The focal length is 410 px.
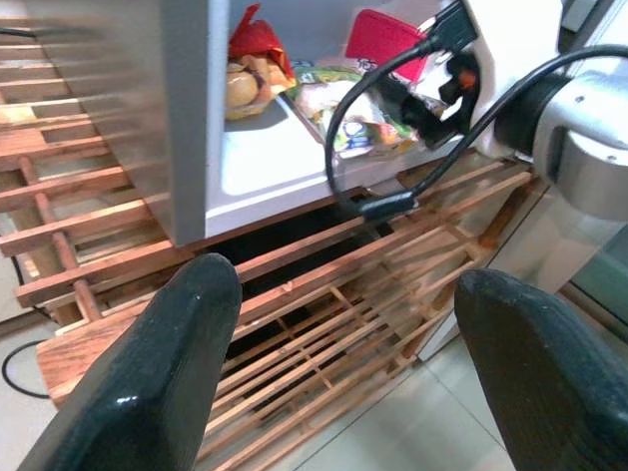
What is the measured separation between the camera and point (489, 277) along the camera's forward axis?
0.089m

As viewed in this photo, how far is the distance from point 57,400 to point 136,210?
0.136 metres

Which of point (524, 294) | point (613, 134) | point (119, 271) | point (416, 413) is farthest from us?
point (416, 413)

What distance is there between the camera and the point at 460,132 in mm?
265

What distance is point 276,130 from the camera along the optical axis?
0.338 meters

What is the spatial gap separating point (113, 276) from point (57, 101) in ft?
0.657

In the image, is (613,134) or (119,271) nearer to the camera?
(613,134)

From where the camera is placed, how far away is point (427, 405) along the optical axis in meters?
0.898

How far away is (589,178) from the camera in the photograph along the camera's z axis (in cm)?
19.8

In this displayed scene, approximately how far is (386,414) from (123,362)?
91.5cm

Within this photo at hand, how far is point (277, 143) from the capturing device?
32.6 centimetres

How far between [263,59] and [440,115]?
0.467 ft

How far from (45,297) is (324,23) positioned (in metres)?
0.399

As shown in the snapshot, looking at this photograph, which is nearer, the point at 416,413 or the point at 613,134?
the point at 613,134

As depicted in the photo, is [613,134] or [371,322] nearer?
[613,134]

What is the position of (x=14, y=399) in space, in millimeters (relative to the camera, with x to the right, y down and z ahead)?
(-554, 304, 746)

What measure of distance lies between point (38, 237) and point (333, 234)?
200 millimetres

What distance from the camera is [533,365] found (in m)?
0.069

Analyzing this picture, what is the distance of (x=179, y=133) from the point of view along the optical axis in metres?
0.213

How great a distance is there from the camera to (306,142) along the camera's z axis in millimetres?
335

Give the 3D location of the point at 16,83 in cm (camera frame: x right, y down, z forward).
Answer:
(-26.9, -13.8, 36.3)

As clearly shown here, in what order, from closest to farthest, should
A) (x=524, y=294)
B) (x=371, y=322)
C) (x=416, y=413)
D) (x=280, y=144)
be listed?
(x=524, y=294) → (x=280, y=144) → (x=371, y=322) → (x=416, y=413)

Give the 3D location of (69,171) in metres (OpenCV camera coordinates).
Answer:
(-0.196, -0.052, 0.322)
